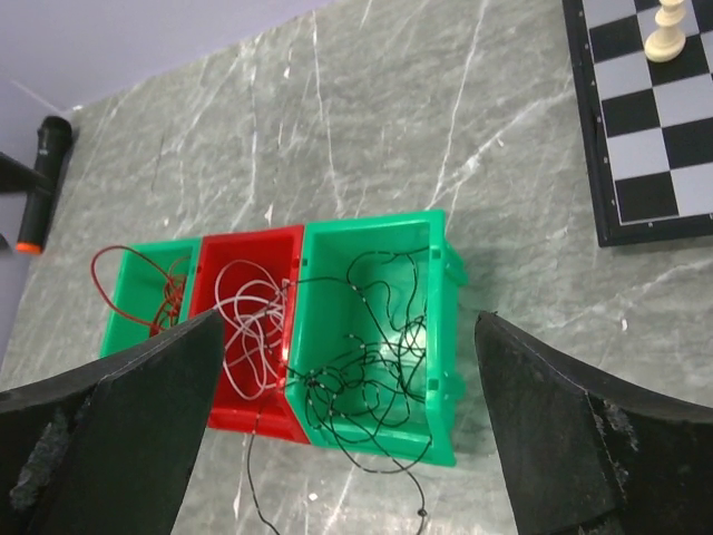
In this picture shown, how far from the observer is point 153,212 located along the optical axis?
606mm

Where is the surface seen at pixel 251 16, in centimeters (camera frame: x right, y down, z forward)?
(-15.5, -34.0, 59.2)

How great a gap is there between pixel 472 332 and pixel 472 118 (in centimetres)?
20.4

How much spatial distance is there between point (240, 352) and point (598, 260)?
33.6cm

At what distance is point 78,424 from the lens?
0.074 m

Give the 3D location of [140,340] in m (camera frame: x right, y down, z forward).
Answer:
(-0.247, 0.083, 0.480)

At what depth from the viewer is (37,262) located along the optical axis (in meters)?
0.713

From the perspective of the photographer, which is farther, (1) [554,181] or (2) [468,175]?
(2) [468,175]

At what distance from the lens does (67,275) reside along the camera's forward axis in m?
0.660

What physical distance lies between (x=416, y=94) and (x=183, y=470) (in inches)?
16.76

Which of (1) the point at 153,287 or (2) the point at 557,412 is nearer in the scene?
(2) the point at 557,412

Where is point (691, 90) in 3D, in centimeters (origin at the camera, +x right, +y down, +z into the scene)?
(23.8, -12.8, 31.7)

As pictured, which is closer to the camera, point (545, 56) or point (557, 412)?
point (557, 412)

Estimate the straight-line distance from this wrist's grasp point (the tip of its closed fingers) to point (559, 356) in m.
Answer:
0.070

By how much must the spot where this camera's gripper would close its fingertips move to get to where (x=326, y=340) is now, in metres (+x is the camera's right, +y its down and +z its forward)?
(-0.027, 0.045, 0.221)

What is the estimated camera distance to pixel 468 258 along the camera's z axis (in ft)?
1.250

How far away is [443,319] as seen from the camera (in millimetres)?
305

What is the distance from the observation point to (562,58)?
0.393 meters

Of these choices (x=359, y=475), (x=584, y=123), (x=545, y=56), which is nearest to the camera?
(x=584, y=123)

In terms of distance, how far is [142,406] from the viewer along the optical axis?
0.095 meters

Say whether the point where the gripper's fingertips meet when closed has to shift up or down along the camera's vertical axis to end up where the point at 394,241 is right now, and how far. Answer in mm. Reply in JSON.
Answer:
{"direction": "up", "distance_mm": 38}

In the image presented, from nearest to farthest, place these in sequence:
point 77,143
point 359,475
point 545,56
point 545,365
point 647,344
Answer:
point 545,365, point 647,344, point 359,475, point 545,56, point 77,143

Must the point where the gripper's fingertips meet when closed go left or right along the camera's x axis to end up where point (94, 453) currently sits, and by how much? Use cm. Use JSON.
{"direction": "left", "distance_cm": 4.4}

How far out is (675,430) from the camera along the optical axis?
5.3cm

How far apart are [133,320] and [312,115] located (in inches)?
11.99

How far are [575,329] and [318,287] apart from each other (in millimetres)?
202
